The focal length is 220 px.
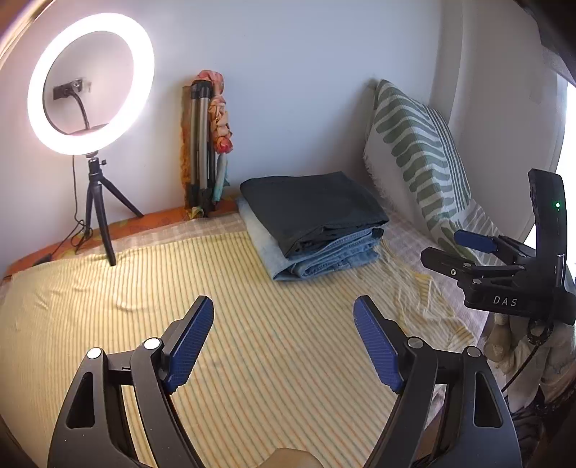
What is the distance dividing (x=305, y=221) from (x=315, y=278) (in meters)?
0.096

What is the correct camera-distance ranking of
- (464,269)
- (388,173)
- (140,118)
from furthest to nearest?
(388,173) → (140,118) → (464,269)

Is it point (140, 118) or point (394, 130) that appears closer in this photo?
point (140, 118)

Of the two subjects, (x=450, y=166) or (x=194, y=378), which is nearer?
(x=194, y=378)

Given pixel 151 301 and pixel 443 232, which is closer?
pixel 151 301

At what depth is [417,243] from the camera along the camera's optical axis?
1.642 feet

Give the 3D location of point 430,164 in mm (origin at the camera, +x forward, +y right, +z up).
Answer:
(532, 450, 224)

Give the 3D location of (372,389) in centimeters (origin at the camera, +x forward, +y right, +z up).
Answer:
(21.4, 11.3, -19.1)

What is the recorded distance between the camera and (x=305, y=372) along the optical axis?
0.232 m

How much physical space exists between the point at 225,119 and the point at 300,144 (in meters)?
0.267

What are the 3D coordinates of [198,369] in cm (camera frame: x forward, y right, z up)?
(21.4, -9.9, -15.6)

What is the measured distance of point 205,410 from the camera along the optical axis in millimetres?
175

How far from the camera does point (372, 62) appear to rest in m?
0.507

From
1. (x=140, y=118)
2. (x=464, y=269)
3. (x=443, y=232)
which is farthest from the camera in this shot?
(x=443, y=232)

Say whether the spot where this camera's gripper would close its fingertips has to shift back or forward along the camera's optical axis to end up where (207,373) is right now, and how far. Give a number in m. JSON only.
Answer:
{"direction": "forward", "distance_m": 0.083}

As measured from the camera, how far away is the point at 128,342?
0.217 metres

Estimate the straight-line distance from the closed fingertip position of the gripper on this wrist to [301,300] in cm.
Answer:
20.5

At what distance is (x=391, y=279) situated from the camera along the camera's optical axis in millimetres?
375

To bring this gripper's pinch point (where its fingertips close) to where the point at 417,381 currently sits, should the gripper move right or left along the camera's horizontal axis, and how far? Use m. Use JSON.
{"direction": "right", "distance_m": 0.040}

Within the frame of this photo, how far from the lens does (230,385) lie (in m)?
0.207

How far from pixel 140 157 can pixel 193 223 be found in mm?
196

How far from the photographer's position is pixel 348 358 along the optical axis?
0.252 meters

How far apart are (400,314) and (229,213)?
410 mm

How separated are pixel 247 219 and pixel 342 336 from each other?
0.953 ft

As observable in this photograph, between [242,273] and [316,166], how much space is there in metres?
0.463

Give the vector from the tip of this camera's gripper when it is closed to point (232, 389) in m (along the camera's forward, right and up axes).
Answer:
(0.072, -0.057, -0.137)

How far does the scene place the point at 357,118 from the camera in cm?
62.8
